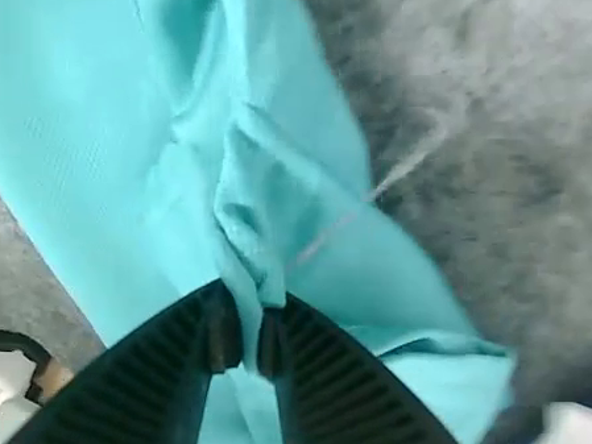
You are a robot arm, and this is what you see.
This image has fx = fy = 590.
which is deeper point x=124, y=305 or point x=356, y=53
point x=124, y=305

Say whether point x=120, y=119 is located less than 0.3m from the camera that shot this. Reply YES or NO.
YES

Depth of point x=506, y=69 from the viewer (m)?
0.150

Need depth of point x=505, y=310 from the camera. (in m)
0.195

What's the 3D distance point x=120, y=119 to point x=116, y=279 (m)?
0.057

Can you tell how far point x=116, y=279 is from the camera (m)?
0.190

Please tell me the depth of point x=584, y=410 as seen from the camera. (in m)
0.177

